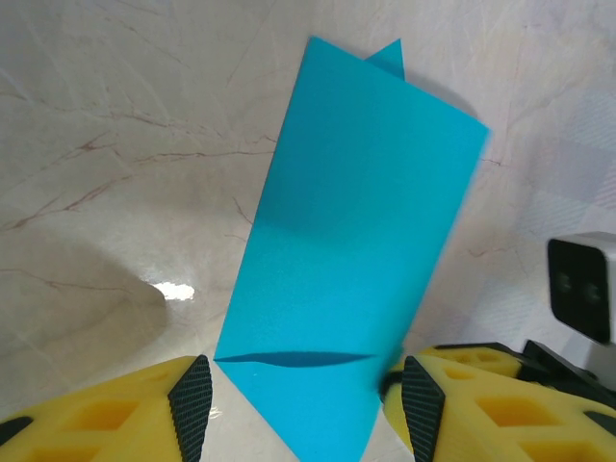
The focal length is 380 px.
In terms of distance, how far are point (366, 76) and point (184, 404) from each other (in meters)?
0.093

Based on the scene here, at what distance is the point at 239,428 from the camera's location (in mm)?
135

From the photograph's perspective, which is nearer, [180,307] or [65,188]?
[65,188]

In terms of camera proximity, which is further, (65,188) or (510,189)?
(510,189)

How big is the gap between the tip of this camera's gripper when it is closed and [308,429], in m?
0.087

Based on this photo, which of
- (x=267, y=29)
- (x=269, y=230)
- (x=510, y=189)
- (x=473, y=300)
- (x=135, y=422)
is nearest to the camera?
(x=135, y=422)

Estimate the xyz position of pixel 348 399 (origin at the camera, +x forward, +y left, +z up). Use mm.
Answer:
(174, -21, -77)

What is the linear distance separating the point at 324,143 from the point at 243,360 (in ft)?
0.237

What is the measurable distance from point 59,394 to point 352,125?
0.101 metres

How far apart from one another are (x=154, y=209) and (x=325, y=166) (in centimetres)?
4.9

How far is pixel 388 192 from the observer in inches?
5.16

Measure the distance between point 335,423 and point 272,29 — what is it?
164 mm

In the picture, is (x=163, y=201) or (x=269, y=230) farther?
(x=269, y=230)

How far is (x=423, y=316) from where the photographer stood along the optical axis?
7.61 inches

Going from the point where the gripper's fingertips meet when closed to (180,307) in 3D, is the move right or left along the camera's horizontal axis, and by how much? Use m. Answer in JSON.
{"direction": "left", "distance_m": 0.032}

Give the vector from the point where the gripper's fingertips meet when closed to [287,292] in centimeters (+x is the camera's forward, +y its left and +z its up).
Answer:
(2.8, 0.6, 1.6)

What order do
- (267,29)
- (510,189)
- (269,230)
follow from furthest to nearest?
(510,189) → (269,230) → (267,29)

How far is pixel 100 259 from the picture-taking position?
8.0 centimetres

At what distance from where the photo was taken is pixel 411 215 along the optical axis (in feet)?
0.474

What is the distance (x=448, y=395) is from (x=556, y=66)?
17.8cm

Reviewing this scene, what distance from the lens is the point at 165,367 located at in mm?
82

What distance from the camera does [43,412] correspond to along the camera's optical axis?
0.064 metres

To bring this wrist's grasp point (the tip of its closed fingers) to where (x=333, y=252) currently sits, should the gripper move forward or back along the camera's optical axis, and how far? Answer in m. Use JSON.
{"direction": "forward", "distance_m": 0.034}

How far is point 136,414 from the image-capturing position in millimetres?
64

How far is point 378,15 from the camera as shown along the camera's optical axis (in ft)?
0.328

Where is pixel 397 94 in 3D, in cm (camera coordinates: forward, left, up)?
(11.5, -2.9, 4.2)

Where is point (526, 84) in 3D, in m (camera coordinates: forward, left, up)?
(0.164, -0.099, 0.065)
